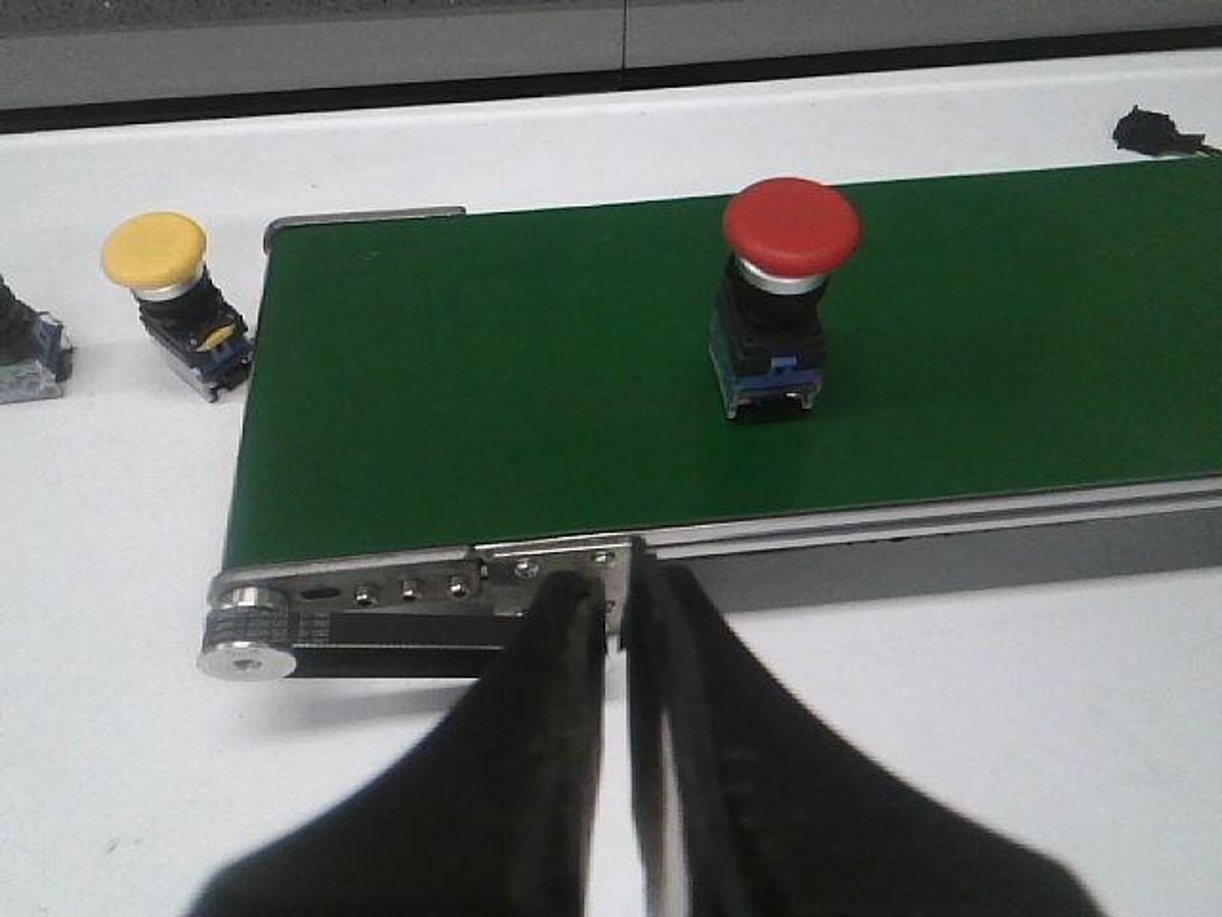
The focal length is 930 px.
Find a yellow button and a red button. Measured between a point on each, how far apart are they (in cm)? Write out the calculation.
Yellow button: pixel (155, 253), depth ≈ 35.8 cm
Red button: pixel (795, 228), depth ≈ 26.4 cm
Offset in the image plane ≈ 22.5 cm
Depth offset = 35.8 − 26.4 = 9.4 cm
Straight-line distance = √(offset in the image plane² + depth offset²) = √(22.5² + 9.4²) = 24.4 cm
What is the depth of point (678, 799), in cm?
7.9
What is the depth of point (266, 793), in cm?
31.6
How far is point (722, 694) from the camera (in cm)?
8.4
